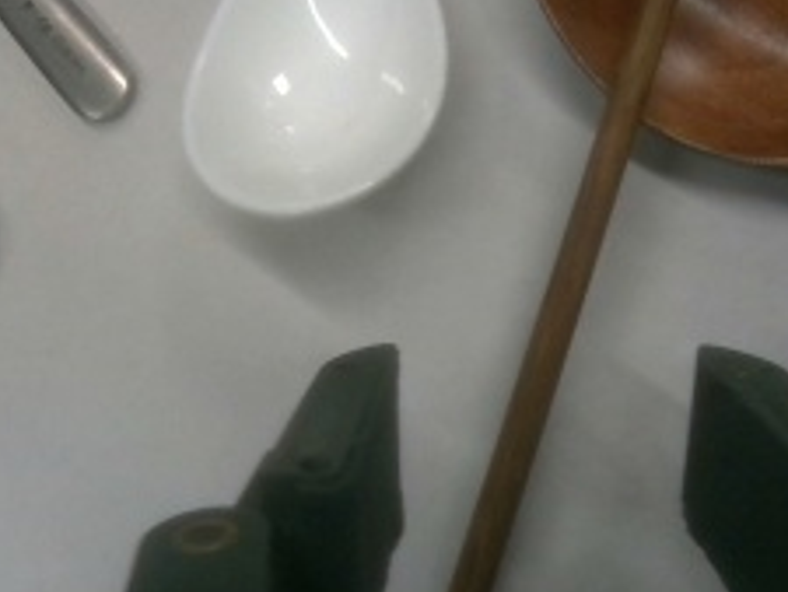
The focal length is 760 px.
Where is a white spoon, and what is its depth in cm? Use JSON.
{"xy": [320, 68], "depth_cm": 12.1}
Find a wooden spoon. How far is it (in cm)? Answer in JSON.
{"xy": [782, 96], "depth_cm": 11.5}
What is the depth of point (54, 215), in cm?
14.1
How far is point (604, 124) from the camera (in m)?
0.11
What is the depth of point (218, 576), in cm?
6.1
